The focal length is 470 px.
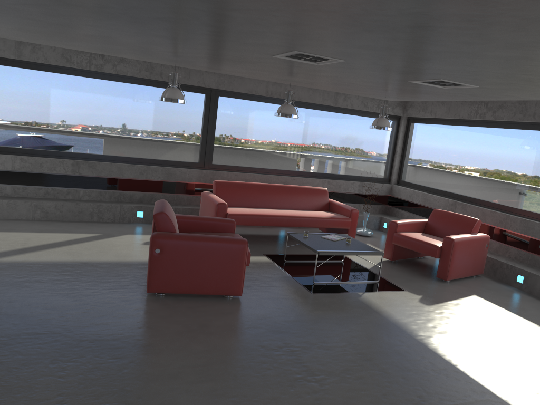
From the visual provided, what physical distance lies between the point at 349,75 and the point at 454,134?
4.12 meters

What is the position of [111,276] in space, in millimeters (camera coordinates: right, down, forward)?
(-1832, 848, 5388)

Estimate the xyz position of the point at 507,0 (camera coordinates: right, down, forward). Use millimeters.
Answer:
(1146, -975, 2260)

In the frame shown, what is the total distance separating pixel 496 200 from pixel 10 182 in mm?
8058

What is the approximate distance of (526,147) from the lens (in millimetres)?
7515

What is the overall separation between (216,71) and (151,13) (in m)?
3.73

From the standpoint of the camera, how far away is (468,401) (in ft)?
11.9

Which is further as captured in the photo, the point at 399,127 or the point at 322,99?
the point at 399,127

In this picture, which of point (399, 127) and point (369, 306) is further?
point (399, 127)

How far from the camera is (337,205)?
8.55 meters

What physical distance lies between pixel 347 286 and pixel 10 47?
615 cm

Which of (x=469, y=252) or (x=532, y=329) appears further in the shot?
(x=469, y=252)

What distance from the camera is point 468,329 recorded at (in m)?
5.09

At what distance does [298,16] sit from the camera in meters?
3.08

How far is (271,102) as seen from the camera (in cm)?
901

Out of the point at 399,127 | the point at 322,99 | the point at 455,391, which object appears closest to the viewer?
the point at 455,391

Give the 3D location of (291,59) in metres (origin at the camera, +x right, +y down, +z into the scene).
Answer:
(0.23, -1.53, 5.01)

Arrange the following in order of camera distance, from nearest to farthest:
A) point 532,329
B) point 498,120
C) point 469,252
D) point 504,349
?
point 504,349 → point 532,329 → point 469,252 → point 498,120

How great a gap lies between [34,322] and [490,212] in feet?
22.8

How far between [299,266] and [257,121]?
3.49 m

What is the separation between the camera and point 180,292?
16.3 ft

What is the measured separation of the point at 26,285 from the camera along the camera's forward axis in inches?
191

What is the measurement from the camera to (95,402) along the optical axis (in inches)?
121
